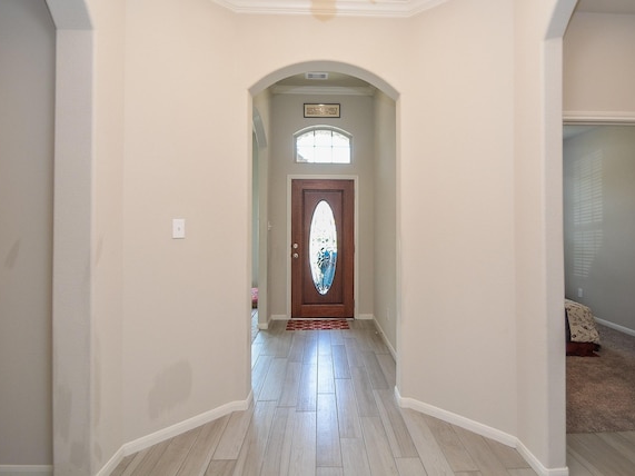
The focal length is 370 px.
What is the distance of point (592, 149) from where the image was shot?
17.3 ft

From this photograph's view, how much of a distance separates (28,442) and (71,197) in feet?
4.01

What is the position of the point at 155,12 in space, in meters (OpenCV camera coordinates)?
(-0.94, -1.30, 2.13)

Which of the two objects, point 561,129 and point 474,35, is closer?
point 561,129

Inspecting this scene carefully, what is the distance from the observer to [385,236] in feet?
13.7

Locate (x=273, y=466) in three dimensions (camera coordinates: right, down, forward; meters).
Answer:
(-0.23, 1.20, 1.92)

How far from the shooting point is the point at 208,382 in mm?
2393

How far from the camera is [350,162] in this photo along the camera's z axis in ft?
17.3

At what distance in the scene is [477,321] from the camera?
2.24 metres

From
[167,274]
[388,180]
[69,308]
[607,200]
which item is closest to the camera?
[69,308]

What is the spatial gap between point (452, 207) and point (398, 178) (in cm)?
45

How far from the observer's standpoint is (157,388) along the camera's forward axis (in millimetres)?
2151

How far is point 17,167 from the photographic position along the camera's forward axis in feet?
5.97

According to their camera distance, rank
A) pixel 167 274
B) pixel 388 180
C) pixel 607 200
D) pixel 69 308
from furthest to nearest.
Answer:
1. pixel 607 200
2. pixel 388 180
3. pixel 167 274
4. pixel 69 308

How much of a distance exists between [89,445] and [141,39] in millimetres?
2130

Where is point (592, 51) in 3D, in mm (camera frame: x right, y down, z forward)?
(1726, -1170, 2286)

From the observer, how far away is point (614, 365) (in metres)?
3.41

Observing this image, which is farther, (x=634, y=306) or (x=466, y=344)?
(x=634, y=306)

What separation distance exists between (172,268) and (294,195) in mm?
3194

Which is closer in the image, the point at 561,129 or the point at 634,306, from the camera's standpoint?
the point at 561,129

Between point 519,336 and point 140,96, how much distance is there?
8.32ft

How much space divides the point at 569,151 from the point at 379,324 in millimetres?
4227

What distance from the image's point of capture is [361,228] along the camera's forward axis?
5.28 meters
